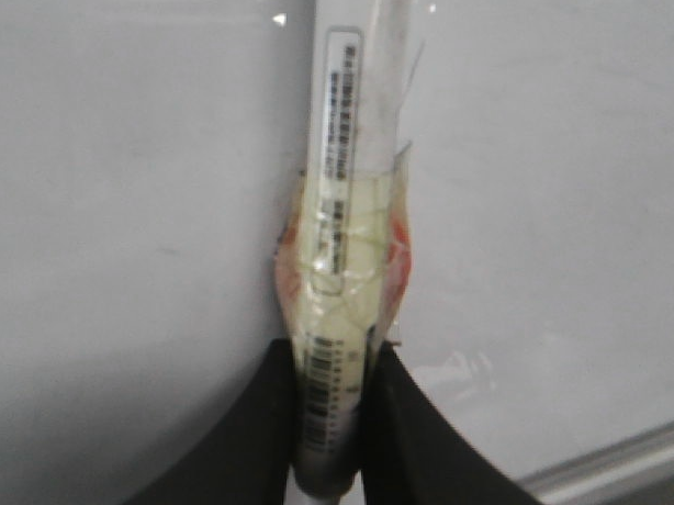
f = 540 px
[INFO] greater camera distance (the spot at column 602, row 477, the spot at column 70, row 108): The spot at column 602, row 477.
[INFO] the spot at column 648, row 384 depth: 16.4 centimetres.
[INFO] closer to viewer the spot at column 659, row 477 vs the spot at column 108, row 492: The spot at column 108, row 492.
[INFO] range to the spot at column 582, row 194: 13.2 centimetres.
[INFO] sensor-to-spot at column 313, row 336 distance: 9.2 centimetres.
